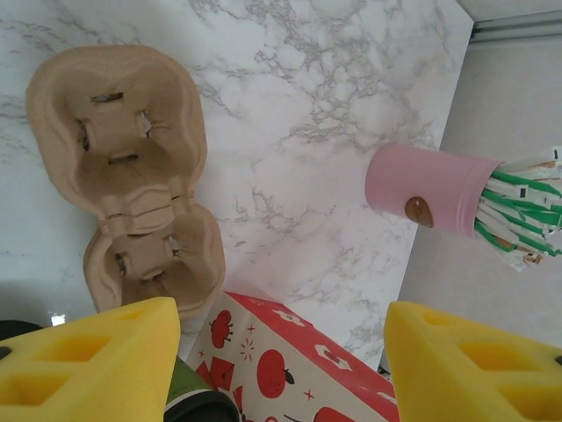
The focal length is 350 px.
What's the hand-relative offset to the brown pulp two-cup carrier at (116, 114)? Use a full sentence.
The TCP reaches the brown pulp two-cup carrier after a tool-frame translation of 12.6 centimeters to the left, 0.9 centimeters up and 18.4 centimeters forward.
Tell me whether the pink cup at (413, 182) sits left of the fingers. Reply YES or NO.
NO
how much to nudge the hand left or right for the green cup at (191, 400)
Use a full sentence.
To be in line with the green cup at (191, 400), the fingertips should slide 6.7 centimeters to the left.
How much approach distance remains between the fingertips and the green cup at (191, 400)? Use a full sentence.
Moving straight along its axis, the tool tip reaches the level of the green cup at (191, 400) after 8.0 centimeters.
How far in front of the tool tip does the pink cup at (413, 182) sit along the approach axis, ignoring sideways offset? Use a full sentence.
The axial distance from the jaws to the pink cup at (413, 182) is 34.6 centimeters.
Looking at this wrist-camera photo, should the end effector go up or down to be pointed right at the green cup at (191, 400)? Use a full sentence.
For the fingers to point right at the green cup at (191, 400), the wrist-cam view says move down.
